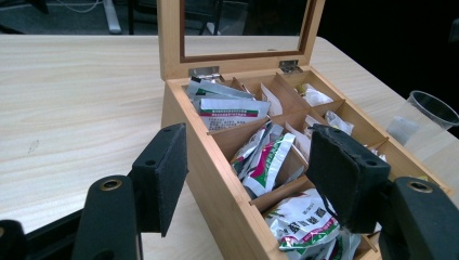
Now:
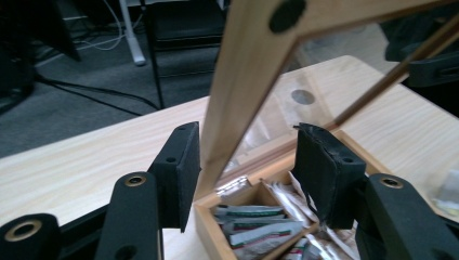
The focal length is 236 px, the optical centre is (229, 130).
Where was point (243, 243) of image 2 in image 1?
[211, 111]
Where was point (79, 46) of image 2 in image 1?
[49, 1]
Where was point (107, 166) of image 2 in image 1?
[73, 64]
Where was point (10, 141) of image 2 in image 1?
out of view
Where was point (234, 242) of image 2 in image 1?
[203, 106]
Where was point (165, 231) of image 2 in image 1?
[128, 124]
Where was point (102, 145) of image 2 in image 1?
[69, 47]
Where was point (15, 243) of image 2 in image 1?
on the gripper
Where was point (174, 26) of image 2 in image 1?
out of view
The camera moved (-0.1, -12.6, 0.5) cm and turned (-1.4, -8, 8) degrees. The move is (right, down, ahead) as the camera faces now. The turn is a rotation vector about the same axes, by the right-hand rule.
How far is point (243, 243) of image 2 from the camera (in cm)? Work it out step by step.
Match in image 1: (211, 111)
Lens distortion: small
Corrected for the turn = (211, 111) rotated by (1.4, 8, -8) degrees = (241, 106)
Disparity in y = 106 - 243 = -137 px
Pixels from centre = 106 - 130 = -24 px
Depth = (focal length * move down - pixels from centre * move ahead) / disparity = (236 * (-12.6) - (-24) * 0.5) / (-137) = (-2973.6 - (-12)) / (-137) = -2961.6 / (-137) = 21.6 cm
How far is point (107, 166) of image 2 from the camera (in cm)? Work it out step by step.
Match in image 1: (73, 64)
Lens distortion: small
Corrected for the turn = (73, 64) rotated by (1.4, 8, -8) degrees = (109, 82)
Disparity in y = 82 - 166 = -84 px
Pixels from centre = 82 - 130 = -48 px
Depth = (focal length * move down - pixels from centre * move ahead) / disparity = (236 * (-12.6) - (-48) * 0.5) / (-84) = (-2973.6 - (-24)) / (-84) = -2949.6 / (-84) = 35.1 cm
